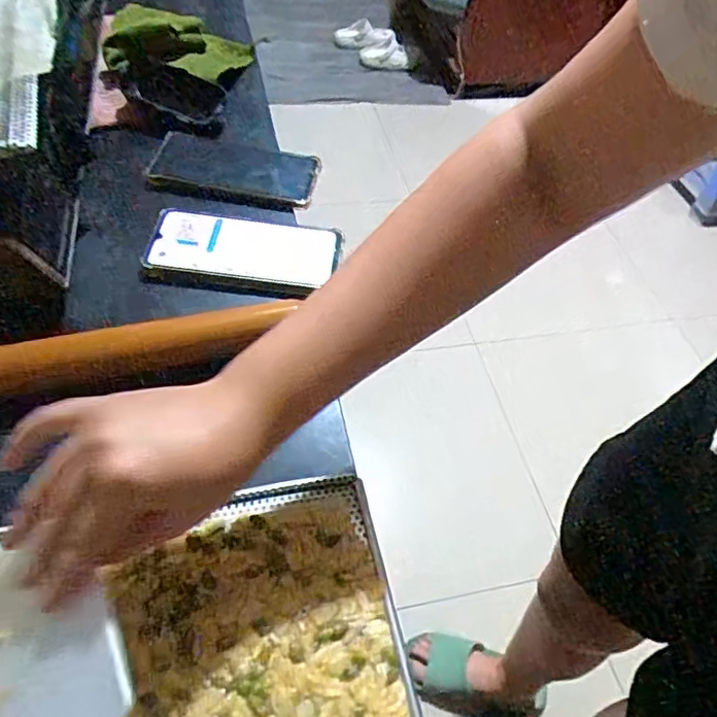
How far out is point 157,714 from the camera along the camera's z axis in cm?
30.8

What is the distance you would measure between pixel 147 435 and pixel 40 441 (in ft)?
0.20

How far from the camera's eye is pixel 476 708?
1026 mm

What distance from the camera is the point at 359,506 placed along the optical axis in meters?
0.40

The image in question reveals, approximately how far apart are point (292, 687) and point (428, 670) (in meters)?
0.81

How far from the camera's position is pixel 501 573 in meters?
1.16

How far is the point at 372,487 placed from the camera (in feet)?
3.60

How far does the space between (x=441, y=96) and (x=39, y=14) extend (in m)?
2.25

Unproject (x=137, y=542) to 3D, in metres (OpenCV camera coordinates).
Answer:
(-0.110, 0.092, 0.294)

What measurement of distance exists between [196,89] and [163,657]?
0.57 metres

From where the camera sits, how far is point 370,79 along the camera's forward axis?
7.923ft

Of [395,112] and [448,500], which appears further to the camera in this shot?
[395,112]

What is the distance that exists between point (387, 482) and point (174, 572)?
77.2 centimetres

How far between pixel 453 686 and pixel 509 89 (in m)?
2.10

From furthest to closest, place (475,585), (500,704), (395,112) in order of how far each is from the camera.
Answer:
1. (395,112)
2. (475,585)
3. (500,704)

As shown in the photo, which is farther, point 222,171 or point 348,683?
point 222,171

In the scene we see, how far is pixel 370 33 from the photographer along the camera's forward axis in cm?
246.1

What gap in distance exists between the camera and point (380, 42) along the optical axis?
2.44 metres

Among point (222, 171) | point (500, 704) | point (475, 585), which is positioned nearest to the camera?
point (222, 171)

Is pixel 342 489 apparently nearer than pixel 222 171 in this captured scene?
Yes

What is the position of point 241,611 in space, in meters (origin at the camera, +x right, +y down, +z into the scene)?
(-0.068, 0.147, 0.343)

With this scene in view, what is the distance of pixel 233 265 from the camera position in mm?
507

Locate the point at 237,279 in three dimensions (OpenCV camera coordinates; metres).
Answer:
(-0.104, -0.068, 0.506)
